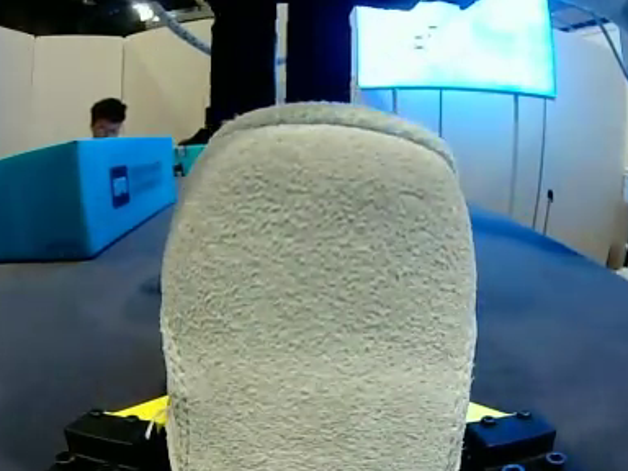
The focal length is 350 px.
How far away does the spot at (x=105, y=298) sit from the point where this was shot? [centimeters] about 25.4 cm
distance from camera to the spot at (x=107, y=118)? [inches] about 59.3 in
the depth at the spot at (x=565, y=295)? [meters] about 0.264 m
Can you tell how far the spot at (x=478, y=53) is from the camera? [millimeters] about 1371 mm
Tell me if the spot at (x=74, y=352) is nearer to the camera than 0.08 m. no
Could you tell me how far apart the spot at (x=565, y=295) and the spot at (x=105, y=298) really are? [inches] about 16.5 in
